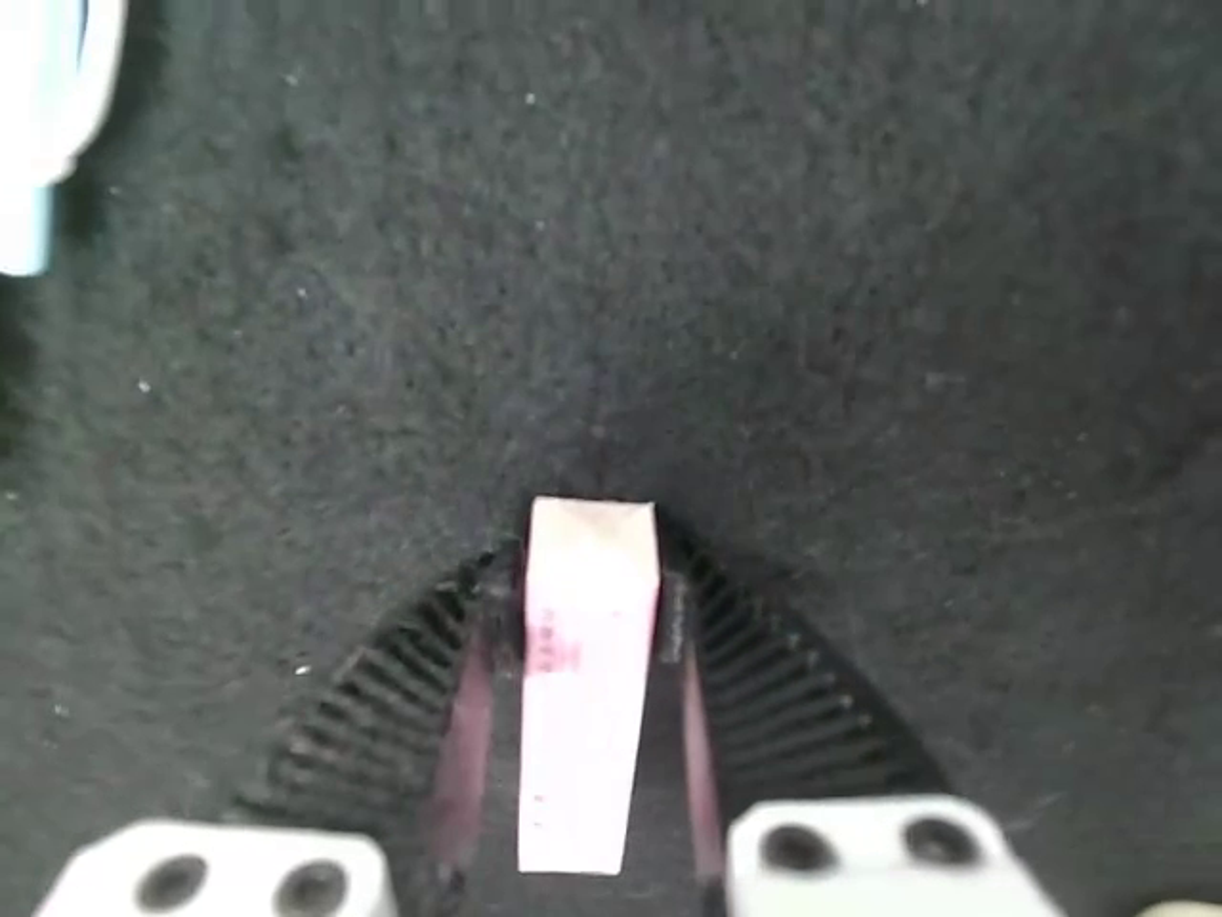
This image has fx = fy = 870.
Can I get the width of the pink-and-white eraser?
17mm
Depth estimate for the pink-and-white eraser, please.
124mm
